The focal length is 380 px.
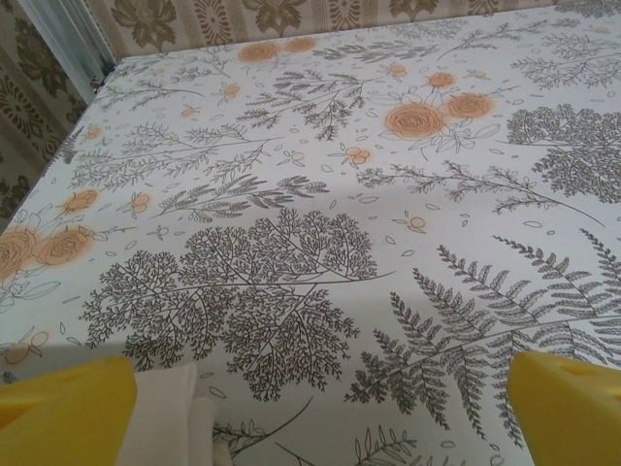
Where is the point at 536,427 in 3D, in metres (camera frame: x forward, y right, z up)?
(0.084, 0.050, -0.044)

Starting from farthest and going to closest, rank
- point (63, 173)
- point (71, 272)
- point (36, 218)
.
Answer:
point (63, 173) > point (36, 218) > point (71, 272)

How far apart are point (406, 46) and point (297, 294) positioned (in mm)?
257

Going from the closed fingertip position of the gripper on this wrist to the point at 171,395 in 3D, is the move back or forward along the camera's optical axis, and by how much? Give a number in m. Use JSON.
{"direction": "forward", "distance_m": 0.028}

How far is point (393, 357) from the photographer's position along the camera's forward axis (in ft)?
0.535

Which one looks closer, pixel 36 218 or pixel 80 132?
pixel 36 218

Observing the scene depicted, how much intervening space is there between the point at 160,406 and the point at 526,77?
0.313 m

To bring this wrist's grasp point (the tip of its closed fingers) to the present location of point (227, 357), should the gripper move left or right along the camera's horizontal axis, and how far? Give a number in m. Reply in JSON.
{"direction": "left", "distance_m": 0.041}

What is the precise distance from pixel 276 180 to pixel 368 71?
0.457ft

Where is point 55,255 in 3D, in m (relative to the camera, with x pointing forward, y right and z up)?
(0.226, -0.156, -0.013)

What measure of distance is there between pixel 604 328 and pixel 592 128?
5.57 inches

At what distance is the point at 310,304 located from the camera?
0.184 meters

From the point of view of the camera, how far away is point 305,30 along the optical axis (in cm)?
40.7

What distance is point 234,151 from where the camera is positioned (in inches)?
10.53

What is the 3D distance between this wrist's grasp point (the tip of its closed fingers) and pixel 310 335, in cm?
8.2

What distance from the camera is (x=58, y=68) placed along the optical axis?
0.398 m

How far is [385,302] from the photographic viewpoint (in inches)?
7.08

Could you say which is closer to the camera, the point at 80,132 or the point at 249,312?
the point at 249,312

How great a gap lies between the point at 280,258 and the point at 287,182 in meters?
0.059

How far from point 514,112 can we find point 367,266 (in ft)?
0.527

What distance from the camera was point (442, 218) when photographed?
0.678 feet

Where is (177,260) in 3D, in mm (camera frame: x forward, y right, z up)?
(212, -77, -15)

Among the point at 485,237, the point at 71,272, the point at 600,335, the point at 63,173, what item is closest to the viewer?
the point at 600,335

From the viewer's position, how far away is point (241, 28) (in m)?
0.408

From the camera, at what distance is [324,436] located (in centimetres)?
14.7

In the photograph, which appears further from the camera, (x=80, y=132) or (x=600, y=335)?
(x=80, y=132)

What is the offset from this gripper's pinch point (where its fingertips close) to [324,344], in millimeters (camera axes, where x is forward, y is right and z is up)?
(77, 3, -16)
